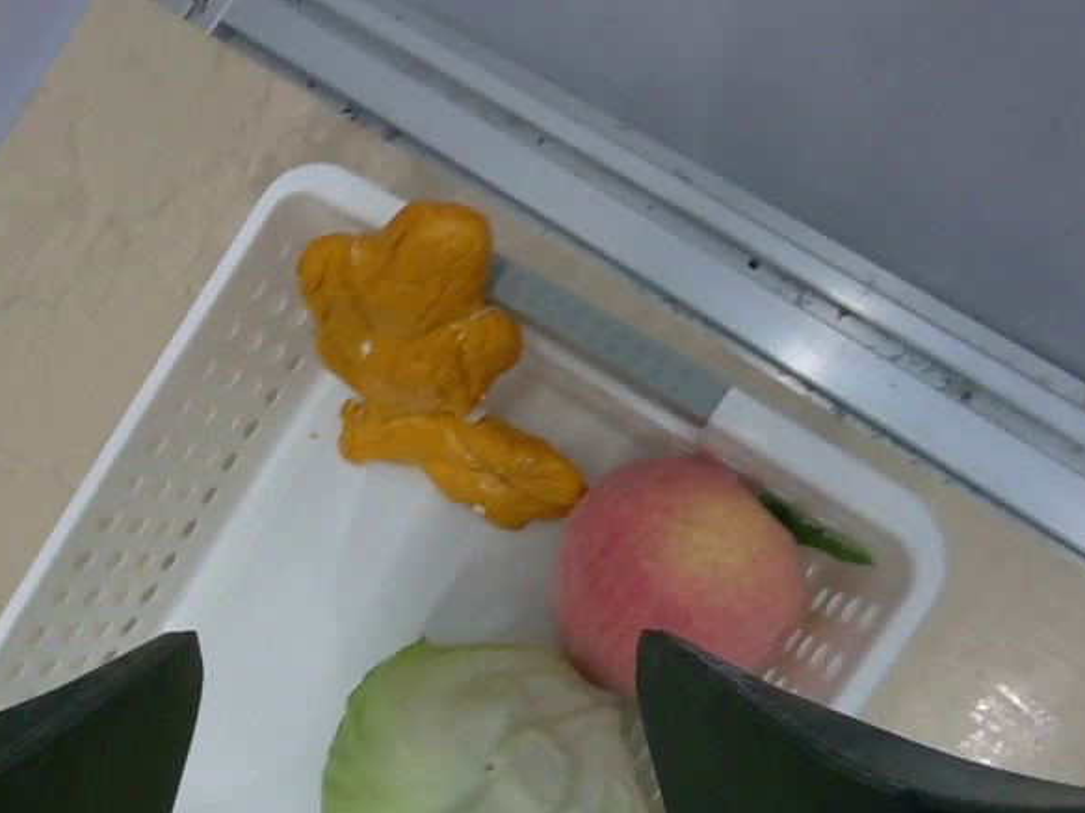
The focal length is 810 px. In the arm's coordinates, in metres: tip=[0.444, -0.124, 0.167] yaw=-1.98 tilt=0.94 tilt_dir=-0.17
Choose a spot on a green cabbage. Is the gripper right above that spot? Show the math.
Green cabbage: pixel (483, 797)
Going straight down, the gripper lands at: (542, 622)
Gap right in the image ≈ -0.002 m
Gap up in the image ≈ -0.039 m
Image right, in the arm's axes = (cos(yaw), sin(yaw)) = (cos(-1.98), sin(-1.98)) = (-0.398, -0.917)
Image up, in the arm's axes = (-sin(yaw), cos(yaw)) = (0.917, -0.398)
Move = gap right × image right + gap up × image up = -0.002 × (-0.398, -0.917) + (-0.039) × (0.917, -0.398) = (-0.035, 0.017) m
Target = tip + move = (0.444, -0.124) + (-0.035, 0.017) = (0.409, -0.107) m
Distance to move = √((-0.035)² + 0.017²) = 0.039 m
Lined up (within 0.02 m)? 0.039 ≥ 0.02, so no
